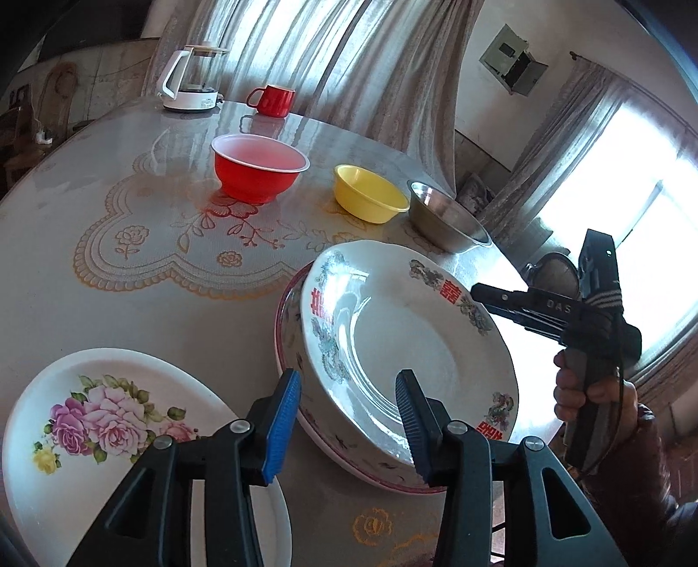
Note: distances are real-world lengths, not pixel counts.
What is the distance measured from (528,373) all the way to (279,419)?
36.3 cm

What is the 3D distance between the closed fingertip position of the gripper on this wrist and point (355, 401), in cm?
1.6

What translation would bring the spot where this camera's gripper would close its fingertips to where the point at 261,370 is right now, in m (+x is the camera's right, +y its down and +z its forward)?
(-0.053, 0.007, 0.028)

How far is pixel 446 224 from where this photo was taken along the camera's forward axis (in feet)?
1.12

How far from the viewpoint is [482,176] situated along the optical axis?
240.8 centimetres

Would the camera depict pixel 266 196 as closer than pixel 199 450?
No

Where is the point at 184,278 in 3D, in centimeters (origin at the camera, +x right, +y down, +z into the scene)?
(-12.0, -1.9, 17.2)

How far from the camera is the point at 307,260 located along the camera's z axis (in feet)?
0.80

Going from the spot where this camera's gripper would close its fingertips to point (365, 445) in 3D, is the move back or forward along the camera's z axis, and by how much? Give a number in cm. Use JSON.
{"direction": "back", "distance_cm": 1.9}

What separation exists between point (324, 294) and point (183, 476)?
0.438 ft

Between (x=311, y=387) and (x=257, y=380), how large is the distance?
0.05 meters

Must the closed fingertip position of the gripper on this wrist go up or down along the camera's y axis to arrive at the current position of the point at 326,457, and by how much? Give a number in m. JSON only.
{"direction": "down", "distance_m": 0.055}

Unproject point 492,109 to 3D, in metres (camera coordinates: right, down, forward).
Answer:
(1.405, -1.881, 1.798)

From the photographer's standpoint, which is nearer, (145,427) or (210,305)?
(145,427)

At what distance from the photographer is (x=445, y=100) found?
143.5cm

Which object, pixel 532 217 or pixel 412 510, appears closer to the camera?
pixel 412 510

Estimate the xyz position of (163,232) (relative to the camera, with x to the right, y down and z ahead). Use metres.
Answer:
(-0.159, -0.062, 0.187)

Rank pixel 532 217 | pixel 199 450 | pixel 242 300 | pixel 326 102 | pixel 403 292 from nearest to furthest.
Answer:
pixel 199 450, pixel 242 300, pixel 403 292, pixel 326 102, pixel 532 217

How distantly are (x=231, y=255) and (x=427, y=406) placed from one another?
0.19 meters

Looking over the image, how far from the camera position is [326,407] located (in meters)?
0.12

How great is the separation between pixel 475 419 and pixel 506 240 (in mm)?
2486

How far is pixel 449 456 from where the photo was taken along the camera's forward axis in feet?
0.22

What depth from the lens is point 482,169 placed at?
2.39 meters

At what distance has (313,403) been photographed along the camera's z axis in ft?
0.40

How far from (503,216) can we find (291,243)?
2481 millimetres

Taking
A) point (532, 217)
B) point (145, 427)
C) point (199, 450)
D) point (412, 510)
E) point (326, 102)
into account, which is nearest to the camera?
point (199, 450)

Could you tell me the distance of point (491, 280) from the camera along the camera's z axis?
1.421 ft
